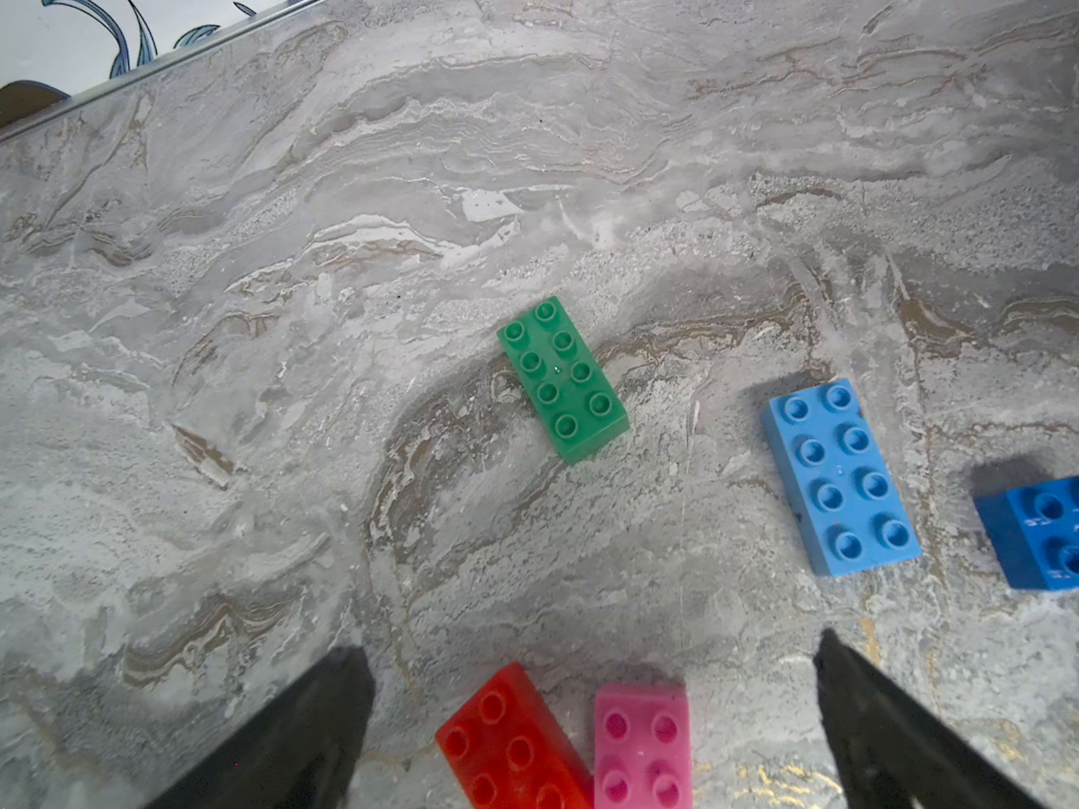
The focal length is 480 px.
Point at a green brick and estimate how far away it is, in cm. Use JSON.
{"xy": [561, 379], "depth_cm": 20.6}
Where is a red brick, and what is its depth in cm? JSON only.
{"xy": [523, 763], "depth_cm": 15.9}
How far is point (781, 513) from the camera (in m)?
0.19
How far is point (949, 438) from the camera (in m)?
0.19
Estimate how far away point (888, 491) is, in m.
0.17
